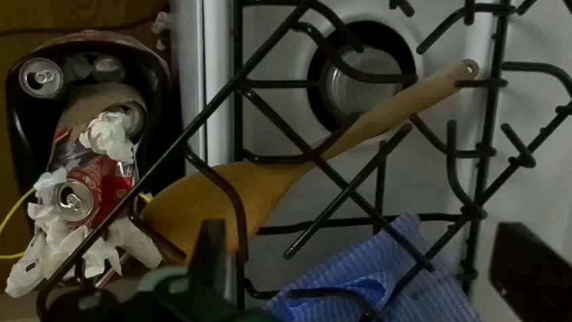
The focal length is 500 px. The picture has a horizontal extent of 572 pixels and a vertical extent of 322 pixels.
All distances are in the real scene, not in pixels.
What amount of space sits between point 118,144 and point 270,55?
0.312 metres

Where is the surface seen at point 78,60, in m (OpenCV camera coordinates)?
(-0.330, -0.159, 0.781)

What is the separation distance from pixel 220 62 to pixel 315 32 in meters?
0.079

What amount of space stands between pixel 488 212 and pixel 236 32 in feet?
0.942

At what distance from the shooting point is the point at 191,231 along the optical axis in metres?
0.381

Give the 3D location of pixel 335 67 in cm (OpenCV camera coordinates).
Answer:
(4.1, -7.7, 42.0)

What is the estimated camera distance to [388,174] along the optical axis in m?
0.450

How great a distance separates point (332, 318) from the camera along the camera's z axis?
15.93 inches

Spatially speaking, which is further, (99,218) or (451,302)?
(99,218)

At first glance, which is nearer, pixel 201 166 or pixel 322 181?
pixel 201 166

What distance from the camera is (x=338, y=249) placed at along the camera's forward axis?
453 millimetres

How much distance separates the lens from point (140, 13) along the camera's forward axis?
3.980 ft

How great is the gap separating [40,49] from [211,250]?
72.1cm

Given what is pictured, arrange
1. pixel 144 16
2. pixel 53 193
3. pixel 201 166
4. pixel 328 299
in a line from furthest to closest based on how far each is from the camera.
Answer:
pixel 144 16, pixel 53 193, pixel 328 299, pixel 201 166

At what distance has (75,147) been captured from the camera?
0.632 metres

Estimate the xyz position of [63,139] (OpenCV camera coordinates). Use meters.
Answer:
(-0.291, -0.028, 0.636)

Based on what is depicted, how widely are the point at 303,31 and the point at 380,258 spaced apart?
0.197 meters

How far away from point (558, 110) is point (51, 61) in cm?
62.5

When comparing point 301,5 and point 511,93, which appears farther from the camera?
point 511,93

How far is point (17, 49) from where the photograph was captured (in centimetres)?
116.7

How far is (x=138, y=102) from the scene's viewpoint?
2.336 ft

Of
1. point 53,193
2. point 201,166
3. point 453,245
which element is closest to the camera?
point 201,166

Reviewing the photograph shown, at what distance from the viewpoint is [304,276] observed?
421mm
